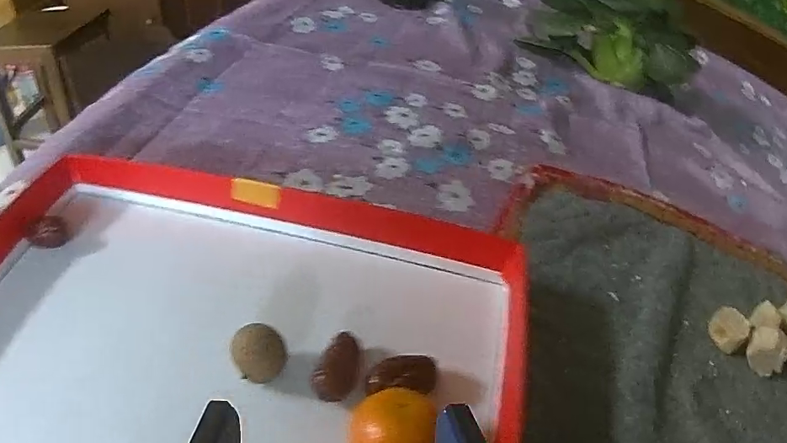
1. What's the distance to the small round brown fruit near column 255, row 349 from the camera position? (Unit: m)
0.192 meters
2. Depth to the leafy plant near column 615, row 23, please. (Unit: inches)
14.3 inches
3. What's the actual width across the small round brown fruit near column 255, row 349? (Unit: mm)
20 millimeters
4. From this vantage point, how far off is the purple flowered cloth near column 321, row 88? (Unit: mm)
363 millimeters
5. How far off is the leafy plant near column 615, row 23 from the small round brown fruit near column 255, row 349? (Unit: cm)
41.7 centimeters
